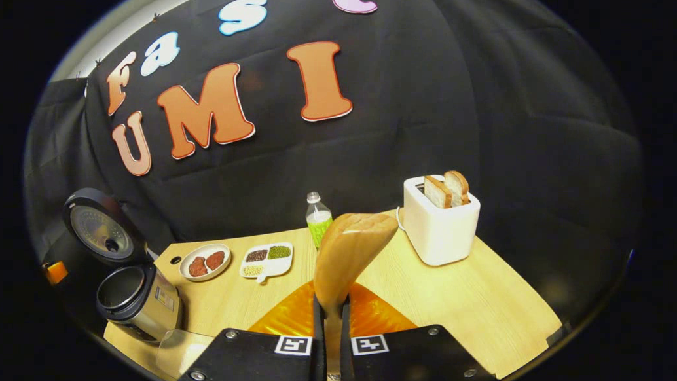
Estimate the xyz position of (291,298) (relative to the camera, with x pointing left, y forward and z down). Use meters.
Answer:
(0.027, 0.105, 0.072)

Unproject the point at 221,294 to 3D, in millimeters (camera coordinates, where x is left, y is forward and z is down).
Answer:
(303, 428, 316)

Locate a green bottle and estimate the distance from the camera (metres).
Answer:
(319, 220), 0.471 metres

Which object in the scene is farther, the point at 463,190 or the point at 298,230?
the point at 298,230

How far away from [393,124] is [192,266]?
86.1 centimetres

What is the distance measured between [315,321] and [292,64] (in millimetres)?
697

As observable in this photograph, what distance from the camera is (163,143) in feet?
1.857

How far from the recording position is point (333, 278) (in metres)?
0.095

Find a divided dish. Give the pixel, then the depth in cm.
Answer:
(266,260), 54.3 cm

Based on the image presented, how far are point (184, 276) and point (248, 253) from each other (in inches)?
9.42

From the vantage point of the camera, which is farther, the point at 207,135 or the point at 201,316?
the point at 207,135

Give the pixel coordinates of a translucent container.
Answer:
(181, 347)

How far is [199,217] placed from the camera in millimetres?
707

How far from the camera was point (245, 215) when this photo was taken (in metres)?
0.721

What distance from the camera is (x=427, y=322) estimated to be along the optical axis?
0.278 m

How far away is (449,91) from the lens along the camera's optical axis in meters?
0.603

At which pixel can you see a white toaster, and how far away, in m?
(440, 220), 0.353 m

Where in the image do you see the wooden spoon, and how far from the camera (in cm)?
(353, 253), 9.0 cm

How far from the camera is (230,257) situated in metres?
0.571

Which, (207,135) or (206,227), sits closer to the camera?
(207,135)

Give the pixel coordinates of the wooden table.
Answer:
(498, 299)

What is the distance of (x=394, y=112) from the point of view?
626mm

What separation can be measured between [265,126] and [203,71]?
341 mm
